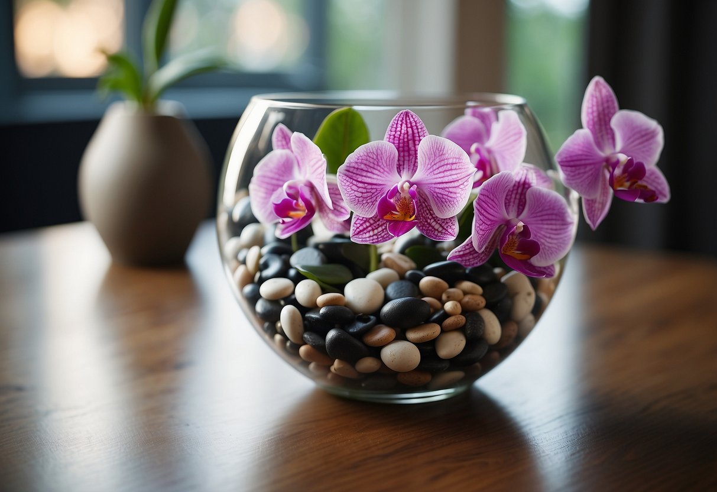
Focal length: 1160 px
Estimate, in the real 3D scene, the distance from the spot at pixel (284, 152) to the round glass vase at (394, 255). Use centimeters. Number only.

8.9

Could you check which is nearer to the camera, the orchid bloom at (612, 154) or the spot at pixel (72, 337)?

orchid bloom at (612, 154)

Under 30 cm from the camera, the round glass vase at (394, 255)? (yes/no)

No.

